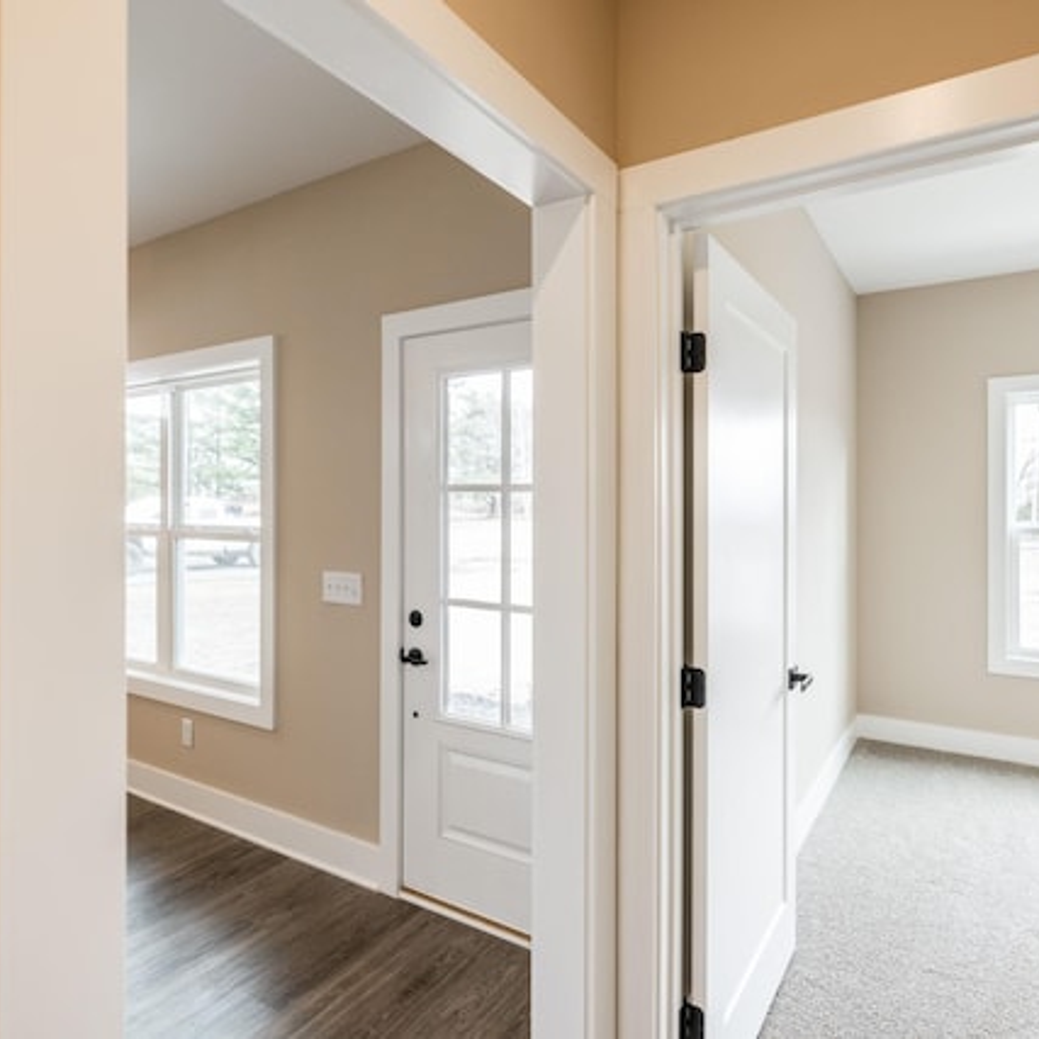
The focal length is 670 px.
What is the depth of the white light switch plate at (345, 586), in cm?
254.9
